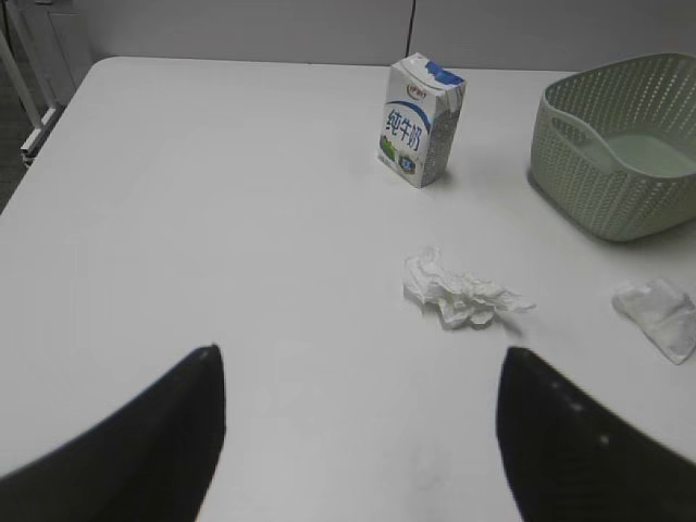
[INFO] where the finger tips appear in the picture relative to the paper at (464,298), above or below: Below.
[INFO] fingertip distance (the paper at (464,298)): 283 mm.
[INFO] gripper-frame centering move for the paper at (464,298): 81 mm to the right, 105 mm down.
